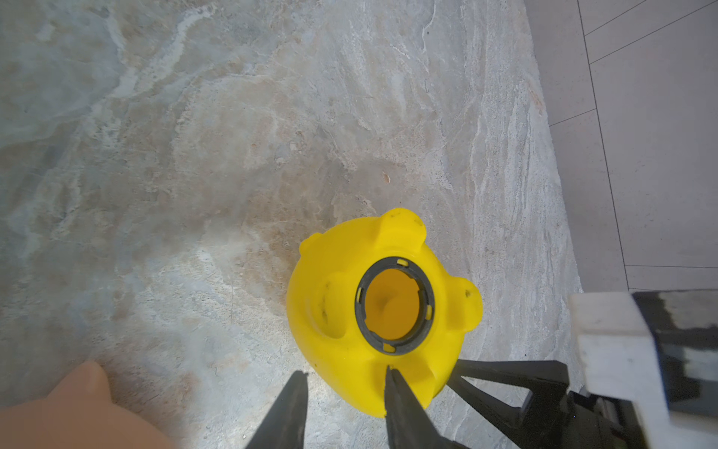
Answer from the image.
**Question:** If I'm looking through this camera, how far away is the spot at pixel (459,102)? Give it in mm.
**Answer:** approximately 294mm

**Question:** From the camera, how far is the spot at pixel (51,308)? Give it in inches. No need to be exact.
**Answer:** approximately 5in

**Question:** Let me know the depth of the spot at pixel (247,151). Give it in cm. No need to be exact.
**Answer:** approximately 18cm

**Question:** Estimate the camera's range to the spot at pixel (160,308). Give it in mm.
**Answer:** approximately 155mm

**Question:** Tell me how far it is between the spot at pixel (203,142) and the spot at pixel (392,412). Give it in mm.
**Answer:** approximately 180mm

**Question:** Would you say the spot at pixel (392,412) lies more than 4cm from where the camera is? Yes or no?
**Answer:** yes

